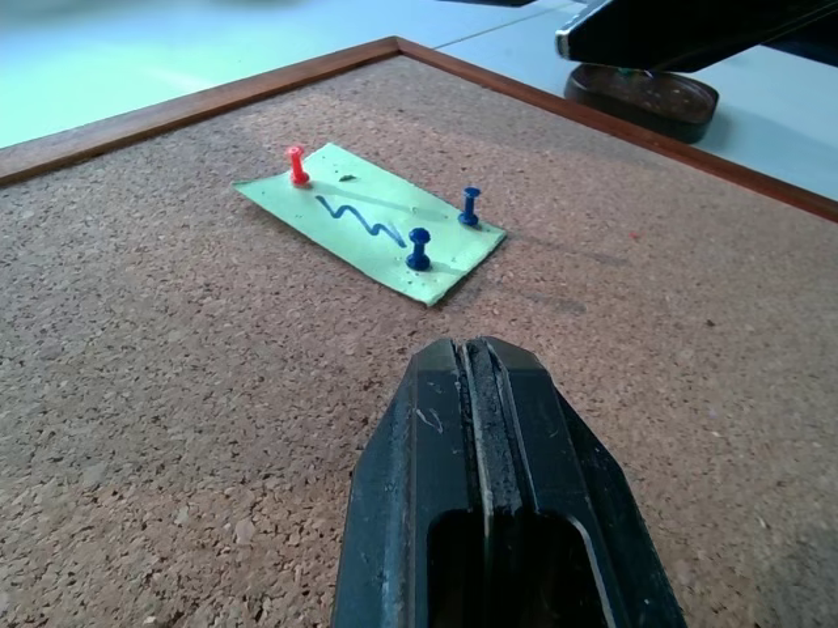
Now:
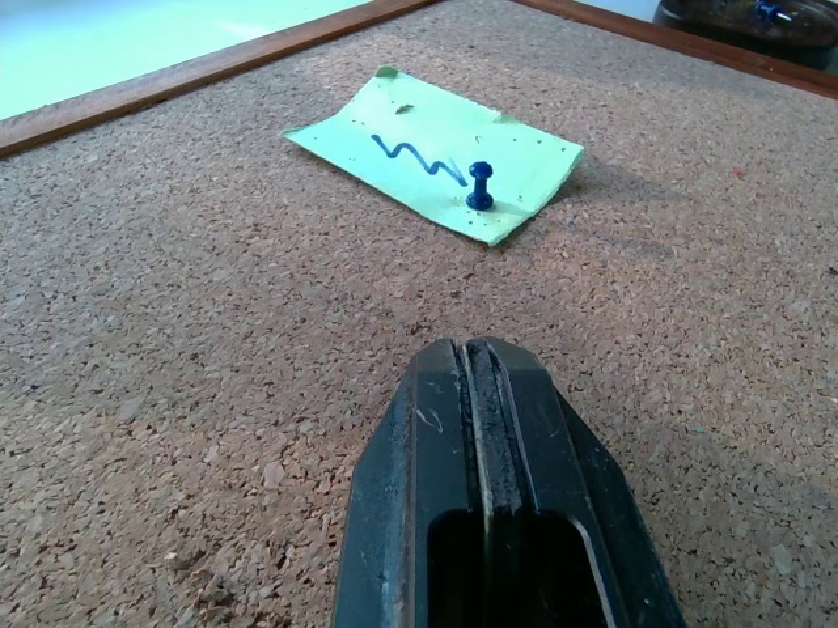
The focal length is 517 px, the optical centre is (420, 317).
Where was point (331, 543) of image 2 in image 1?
[305, 592]
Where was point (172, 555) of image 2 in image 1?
[150, 619]
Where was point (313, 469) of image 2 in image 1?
[282, 523]
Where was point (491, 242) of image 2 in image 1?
[429, 302]
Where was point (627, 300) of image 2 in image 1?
[550, 352]
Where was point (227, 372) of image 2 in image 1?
[190, 433]
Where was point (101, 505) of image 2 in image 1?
[71, 576]
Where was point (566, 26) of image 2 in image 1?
[484, 95]
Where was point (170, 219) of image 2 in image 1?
[119, 279]
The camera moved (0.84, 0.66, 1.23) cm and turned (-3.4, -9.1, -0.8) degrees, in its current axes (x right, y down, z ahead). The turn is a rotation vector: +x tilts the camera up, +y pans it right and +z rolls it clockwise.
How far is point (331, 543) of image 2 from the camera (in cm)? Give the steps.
In image 1: (305, 592)
Lens distortion: small
With the camera's turn undone = (305, 592) rotated by (3.4, 9.1, 0.8) degrees = (388, 547)
Shift in x = 388 − 331 = 57 px
Pixels from centre = 388 − 420 = -32 px
Depth = (focal length × move right − pixels from centre × move ahead) / shift = (517 × 0.84 − (-32) × 1.23) / 57 = (434.28 − (-39.36)) / 57 = 473.64 / 57 = 8.3 cm
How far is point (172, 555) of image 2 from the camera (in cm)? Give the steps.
In image 1: (150, 619)
Lens distortion: small
With the camera's turn undone = (150, 619) rotated by (3.4, 9.1, 0.8) degrees = (250, 559)
Shift in x = 250 − 172 = 78 px
Pixels from centre = 250 − 420 = -170 px
Depth = (focal length × move right − pixels from centre × move ahead) / shift = (517 × 0.84 − (-170) × 1.23) / 78 = (434.28 − (-209.1)) / 78 = 643.38 / 78 = 8.2 cm
